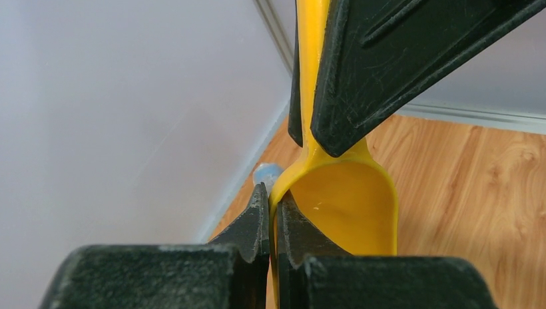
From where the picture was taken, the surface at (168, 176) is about 61 cm away.
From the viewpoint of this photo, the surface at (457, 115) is 63 cm away.
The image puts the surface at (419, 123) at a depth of 63 cm.
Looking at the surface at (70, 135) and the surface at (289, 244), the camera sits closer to the surface at (289, 244).
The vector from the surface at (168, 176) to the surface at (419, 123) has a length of 56 cm.
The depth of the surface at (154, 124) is 57 cm.
